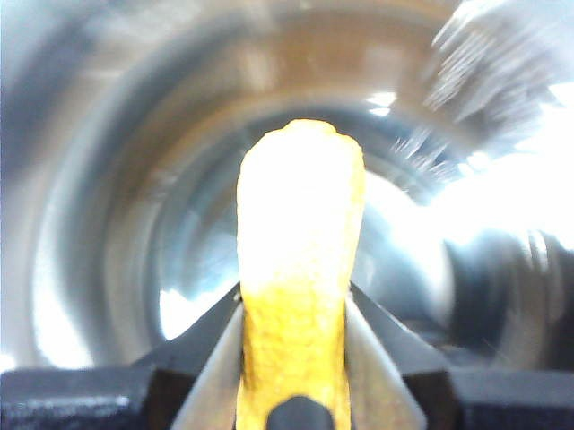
straight-line distance point [31, 373] to point [470, 74] (centimetres) = 19
distance from camera to the corn located at [301, 232] (centimetres) = 10
nearest to cam (point [506, 304]|point [101, 361]) = point [101, 361]
